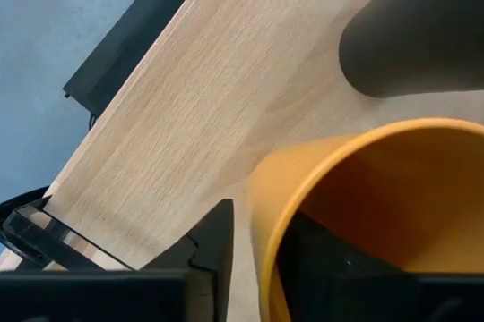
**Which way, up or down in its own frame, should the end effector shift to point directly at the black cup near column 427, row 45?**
It's up in the gripper's frame.

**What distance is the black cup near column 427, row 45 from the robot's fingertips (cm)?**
9.7 centimetres in a straight line.

